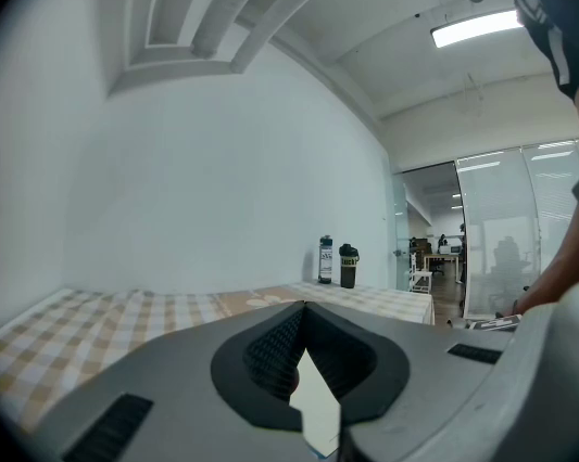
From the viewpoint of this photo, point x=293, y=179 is 87.3 centimetres away.
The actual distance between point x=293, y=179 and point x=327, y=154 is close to 41.4 centimetres.
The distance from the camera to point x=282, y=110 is 84.0 centimetres.
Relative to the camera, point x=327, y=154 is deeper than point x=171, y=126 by 56.9 centimetres.
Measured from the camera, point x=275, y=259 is 78.3 centimetres away.
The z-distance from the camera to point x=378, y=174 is 166.2 centimetres.
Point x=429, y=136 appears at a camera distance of 174.8 centimetres.
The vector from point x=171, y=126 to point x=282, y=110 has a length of 63.2 centimetres.
